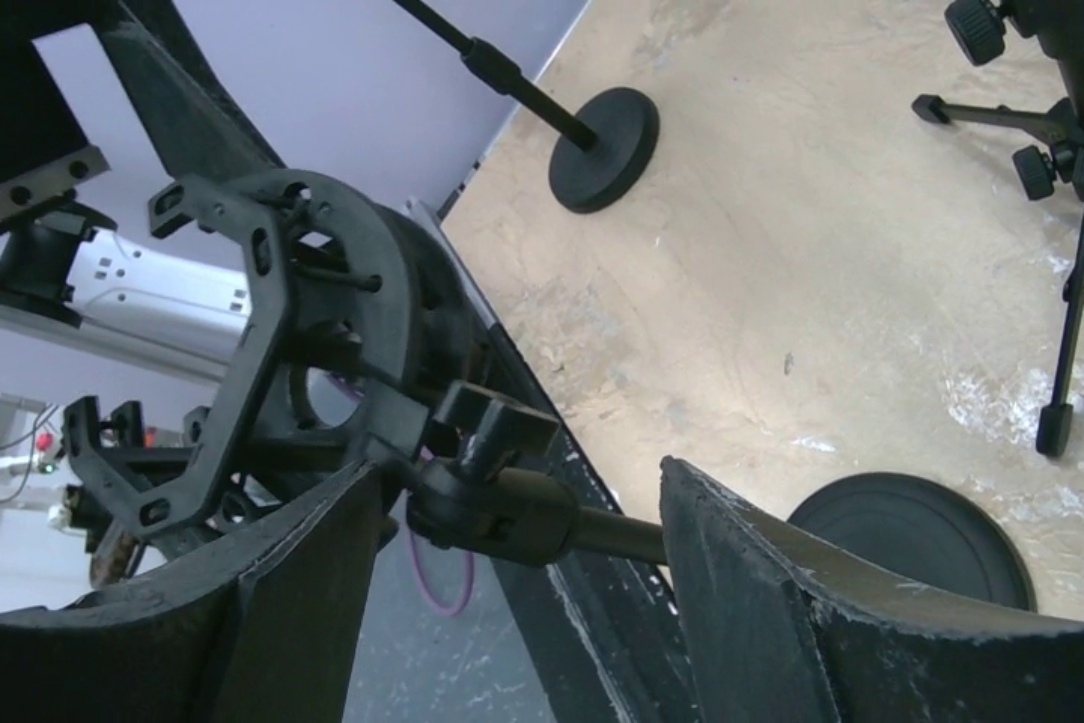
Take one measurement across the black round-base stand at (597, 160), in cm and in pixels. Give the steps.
Actual span ≈ 10.6 cm
Opposite edges: (566, 208), (642, 94)
Apparent span = √((642 − 566)² + (208 − 94)²) = 137 px
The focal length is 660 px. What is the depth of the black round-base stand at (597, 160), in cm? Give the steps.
Distance from the camera = focal length × actual span ÷ apparent span = 660 × 10.6 ÷ 137 = 51.1 cm
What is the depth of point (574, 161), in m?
0.546
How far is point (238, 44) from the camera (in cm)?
60.6
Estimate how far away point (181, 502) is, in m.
0.139
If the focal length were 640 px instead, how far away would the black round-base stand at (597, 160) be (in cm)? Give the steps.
Distance from the camera = focal length × actual span ÷ apparent span = 640 × 10.6 ÷ 137 = 49.5 cm
